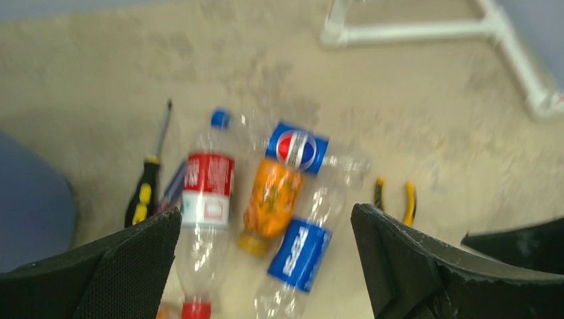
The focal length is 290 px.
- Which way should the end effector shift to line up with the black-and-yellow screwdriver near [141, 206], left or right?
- left
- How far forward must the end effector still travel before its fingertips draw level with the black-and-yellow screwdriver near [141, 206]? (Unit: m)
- 0.114 m
